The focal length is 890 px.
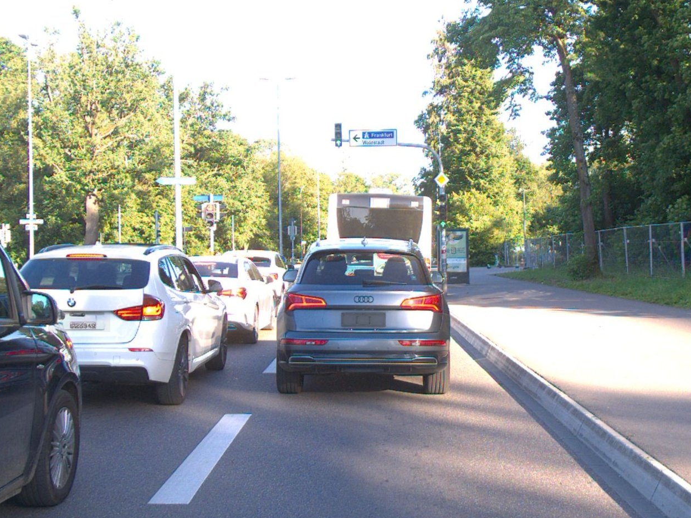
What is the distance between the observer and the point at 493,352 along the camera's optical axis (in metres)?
13.0

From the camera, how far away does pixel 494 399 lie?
9387 mm

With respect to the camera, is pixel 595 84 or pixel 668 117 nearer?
pixel 668 117

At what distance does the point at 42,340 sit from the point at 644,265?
32654mm

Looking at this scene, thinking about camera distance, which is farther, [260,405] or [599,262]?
[599,262]

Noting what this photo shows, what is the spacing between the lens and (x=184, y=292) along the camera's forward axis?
370 inches

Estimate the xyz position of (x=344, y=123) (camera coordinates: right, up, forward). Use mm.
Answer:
(-12, 4661, 32161)

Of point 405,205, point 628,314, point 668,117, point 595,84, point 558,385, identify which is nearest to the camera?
point 558,385

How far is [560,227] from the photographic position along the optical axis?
168 ft

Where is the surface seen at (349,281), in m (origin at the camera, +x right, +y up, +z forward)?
(0.04, -0.22, 8.95)

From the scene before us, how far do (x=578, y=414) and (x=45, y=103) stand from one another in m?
61.5

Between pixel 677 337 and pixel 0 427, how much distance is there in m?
10.9

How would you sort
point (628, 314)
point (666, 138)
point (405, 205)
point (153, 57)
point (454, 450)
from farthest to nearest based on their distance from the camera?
point (153, 57) → point (666, 138) → point (405, 205) → point (628, 314) → point (454, 450)

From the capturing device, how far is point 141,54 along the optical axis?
6018 centimetres

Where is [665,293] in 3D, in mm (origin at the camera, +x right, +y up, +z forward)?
(7907, -816, 21807)

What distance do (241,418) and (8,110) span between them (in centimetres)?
7115

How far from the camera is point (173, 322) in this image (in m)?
8.66

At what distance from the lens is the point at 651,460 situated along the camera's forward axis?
5977mm

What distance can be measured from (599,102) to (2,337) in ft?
125

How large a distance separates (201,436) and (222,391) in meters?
2.38

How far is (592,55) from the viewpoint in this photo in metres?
33.7

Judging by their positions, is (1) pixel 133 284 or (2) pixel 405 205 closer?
(1) pixel 133 284

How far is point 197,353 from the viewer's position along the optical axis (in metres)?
9.56
